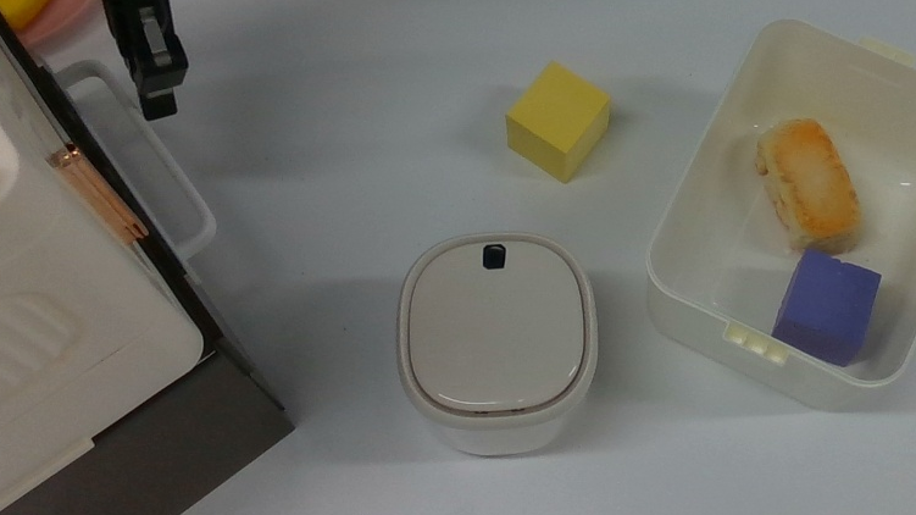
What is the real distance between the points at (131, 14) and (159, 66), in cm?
3.4
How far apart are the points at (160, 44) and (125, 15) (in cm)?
2.8
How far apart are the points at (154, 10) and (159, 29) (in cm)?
1.2
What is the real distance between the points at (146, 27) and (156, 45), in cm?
1.2
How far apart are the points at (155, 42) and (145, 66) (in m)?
0.016
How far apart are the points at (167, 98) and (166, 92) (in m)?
0.005
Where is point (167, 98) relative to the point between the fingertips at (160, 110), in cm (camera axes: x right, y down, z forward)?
1.3, -0.7, -2.1
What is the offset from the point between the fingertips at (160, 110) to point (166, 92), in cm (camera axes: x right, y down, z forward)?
1.4, -1.1, -2.5
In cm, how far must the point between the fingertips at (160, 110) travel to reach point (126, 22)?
10.0
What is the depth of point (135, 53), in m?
0.694
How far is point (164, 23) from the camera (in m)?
0.660
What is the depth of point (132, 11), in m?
0.648
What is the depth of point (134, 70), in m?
0.704
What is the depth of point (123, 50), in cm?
68.7
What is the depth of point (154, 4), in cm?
65.1
